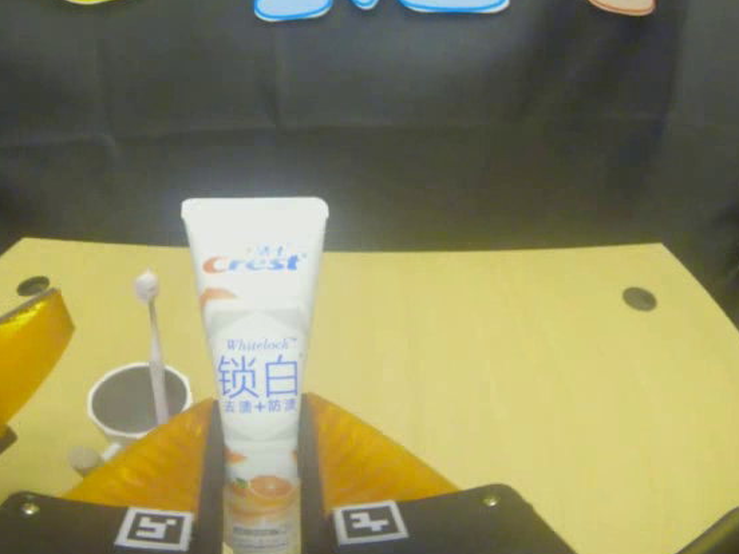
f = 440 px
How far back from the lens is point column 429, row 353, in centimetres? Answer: 41.6 centimetres
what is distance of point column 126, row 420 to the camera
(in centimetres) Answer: 25.2 centimetres
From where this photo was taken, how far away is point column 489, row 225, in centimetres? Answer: 65.3 centimetres
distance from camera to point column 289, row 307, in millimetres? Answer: 115 millimetres
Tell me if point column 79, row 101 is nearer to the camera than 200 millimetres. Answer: no
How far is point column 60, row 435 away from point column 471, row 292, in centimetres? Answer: 45.9 centimetres
